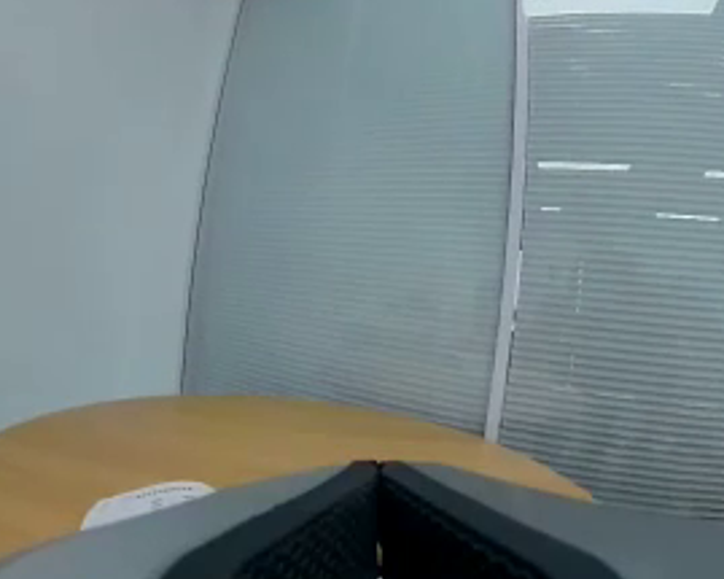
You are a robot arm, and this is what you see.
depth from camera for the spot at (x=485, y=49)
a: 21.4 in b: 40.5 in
b
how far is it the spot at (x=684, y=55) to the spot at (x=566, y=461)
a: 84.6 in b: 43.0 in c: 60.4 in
b
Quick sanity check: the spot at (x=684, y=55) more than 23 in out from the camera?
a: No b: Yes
b
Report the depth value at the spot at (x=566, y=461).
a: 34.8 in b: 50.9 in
a
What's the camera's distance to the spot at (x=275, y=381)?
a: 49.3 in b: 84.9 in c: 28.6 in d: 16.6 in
a
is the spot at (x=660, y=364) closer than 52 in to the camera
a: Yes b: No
a
